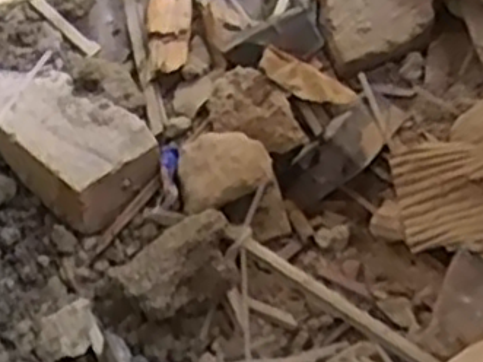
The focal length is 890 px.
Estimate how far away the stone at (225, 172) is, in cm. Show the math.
Opposite edges: (177, 173), (273, 173)
True size ≈ 6.6 cm
Size in the image = 273 - 177 = 96 px
Depth = focal length × true size / size in the image = 890 × 6.6 / 96 = 61.2 cm
